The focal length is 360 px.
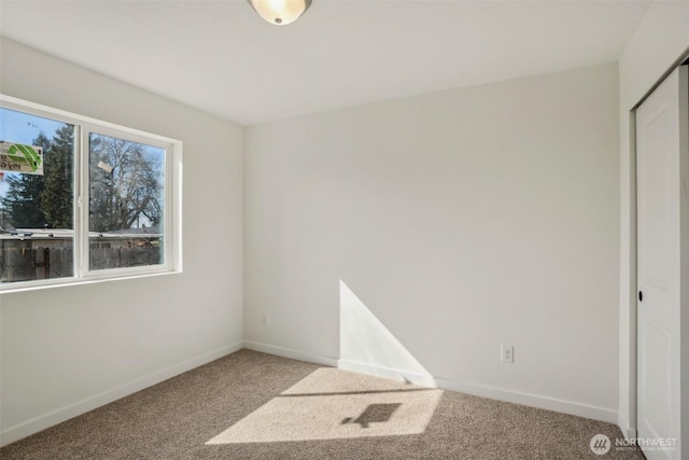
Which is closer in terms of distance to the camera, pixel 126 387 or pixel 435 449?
pixel 435 449

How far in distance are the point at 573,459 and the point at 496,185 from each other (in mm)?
1870

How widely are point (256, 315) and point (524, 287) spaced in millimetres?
2783

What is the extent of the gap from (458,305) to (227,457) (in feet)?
6.58

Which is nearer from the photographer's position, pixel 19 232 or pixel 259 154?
pixel 19 232

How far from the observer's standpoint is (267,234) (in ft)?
13.1

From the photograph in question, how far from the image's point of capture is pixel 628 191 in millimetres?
2314

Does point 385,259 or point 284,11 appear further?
point 385,259

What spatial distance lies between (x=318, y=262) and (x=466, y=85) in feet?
6.96

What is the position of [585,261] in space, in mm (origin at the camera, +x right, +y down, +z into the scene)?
(1741, 226, 2574)

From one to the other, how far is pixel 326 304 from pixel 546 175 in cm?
227

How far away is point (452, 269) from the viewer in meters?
3.01

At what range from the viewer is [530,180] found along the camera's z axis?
2.74 m

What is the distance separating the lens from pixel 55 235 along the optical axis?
2623 millimetres

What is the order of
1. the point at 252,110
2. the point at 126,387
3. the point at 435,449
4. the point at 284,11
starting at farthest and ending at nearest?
the point at 252,110 > the point at 126,387 > the point at 435,449 > the point at 284,11

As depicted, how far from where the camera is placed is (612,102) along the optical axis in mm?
2494

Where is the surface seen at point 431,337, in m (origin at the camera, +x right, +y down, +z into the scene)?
(0.76, 0.94, 3.11)

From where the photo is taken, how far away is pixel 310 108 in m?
3.53

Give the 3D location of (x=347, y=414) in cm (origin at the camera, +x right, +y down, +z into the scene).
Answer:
(2, 136, 263)

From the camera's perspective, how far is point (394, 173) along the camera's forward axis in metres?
3.26

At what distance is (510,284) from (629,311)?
0.74 m

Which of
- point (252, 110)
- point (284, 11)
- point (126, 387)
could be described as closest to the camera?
point (284, 11)

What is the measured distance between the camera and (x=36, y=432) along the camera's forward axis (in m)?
2.37
